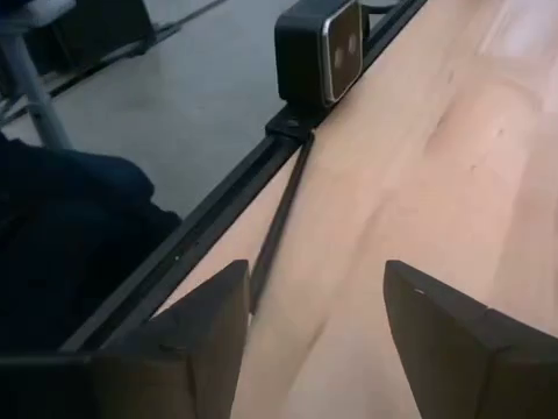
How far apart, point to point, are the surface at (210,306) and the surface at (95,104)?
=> Just about 188.3 centimeters.
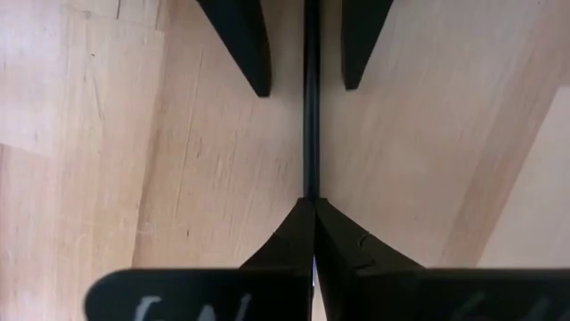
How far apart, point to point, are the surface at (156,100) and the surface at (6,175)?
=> Just about 8.5 centimeters.
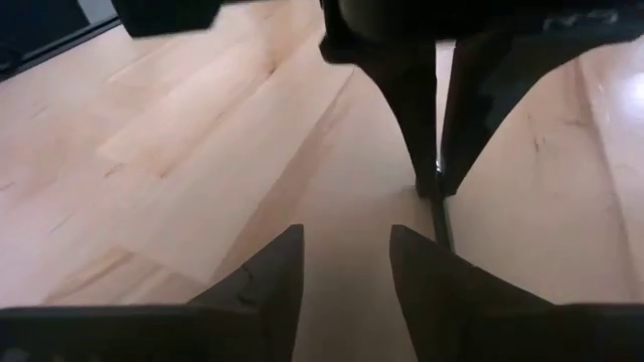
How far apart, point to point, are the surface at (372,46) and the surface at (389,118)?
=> Just about 9.7 centimeters.
